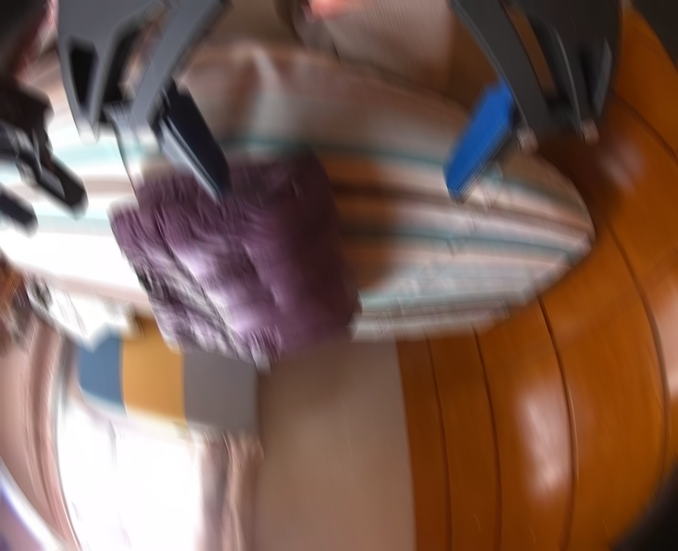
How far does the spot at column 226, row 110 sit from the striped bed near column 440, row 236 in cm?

32.6

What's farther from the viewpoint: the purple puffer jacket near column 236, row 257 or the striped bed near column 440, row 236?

striped bed

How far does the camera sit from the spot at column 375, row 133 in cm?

22.7

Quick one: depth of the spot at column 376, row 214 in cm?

32.1

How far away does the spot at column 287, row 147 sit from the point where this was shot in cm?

23.1

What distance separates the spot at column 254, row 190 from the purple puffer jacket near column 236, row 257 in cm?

6.5

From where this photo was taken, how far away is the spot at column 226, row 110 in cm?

19.1

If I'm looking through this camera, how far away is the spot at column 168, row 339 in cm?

33.5

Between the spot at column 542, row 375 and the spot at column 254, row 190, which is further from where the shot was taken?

spot at column 542, row 375

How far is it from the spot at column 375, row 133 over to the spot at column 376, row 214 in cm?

11.4

